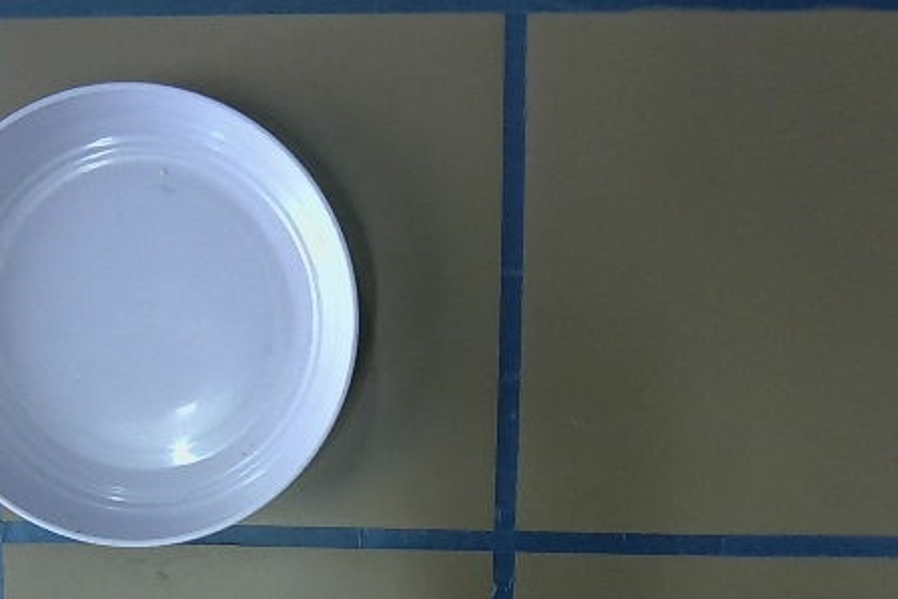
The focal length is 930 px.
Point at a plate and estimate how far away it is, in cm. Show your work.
Position in the image: (131, 311)
Edge pixels: (131, 83), (131, 545)
Size in the image = 545 − 83 = 462 px
Real size ≈ 19.9 cm
Distance from the camera = focal length × real size ÷ size in the image = 930 × 19.9 ÷ 462 = 40.1 cm
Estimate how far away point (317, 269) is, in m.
0.411
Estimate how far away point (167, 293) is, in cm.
42.1
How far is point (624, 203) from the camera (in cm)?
41.1
